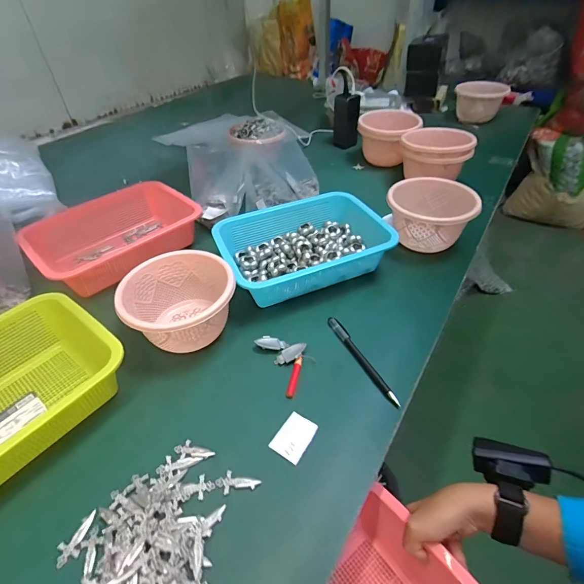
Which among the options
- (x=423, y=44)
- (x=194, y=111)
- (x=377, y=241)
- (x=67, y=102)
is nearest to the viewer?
(x=377, y=241)

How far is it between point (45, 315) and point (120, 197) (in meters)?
0.30

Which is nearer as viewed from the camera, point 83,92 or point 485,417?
point 485,417

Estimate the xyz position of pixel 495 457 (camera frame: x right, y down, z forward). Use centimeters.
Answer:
(21.0, 17.1, 36.4)

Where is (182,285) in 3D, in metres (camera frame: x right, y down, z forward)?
(-0.164, -0.009, 0.527)

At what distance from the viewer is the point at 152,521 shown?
1.072 ft

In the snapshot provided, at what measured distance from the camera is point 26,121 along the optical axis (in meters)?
1.68

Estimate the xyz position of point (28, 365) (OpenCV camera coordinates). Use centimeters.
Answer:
(-35.3, 9.9, 47.1)

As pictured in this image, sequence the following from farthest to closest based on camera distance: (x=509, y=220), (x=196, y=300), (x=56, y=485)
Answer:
(x=509, y=220), (x=196, y=300), (x=56, y=485)

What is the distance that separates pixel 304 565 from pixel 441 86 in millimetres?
1283

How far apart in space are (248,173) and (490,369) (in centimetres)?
112.1

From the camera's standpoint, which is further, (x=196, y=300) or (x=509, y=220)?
(x=509, y=220)

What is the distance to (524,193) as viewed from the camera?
1.86m

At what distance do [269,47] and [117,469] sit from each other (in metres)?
2.54

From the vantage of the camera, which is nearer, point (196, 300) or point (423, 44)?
point (196, 300)

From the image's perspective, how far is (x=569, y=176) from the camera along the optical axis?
173.5cm

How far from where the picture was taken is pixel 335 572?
1.338ft

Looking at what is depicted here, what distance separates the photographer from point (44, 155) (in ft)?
3.34

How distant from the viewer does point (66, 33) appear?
1626 millimetres

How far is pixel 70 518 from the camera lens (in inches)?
15.28

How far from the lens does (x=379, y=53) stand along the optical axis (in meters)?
2.05

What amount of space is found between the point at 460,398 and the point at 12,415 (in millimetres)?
1342

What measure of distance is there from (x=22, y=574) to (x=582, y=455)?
1.48 meters
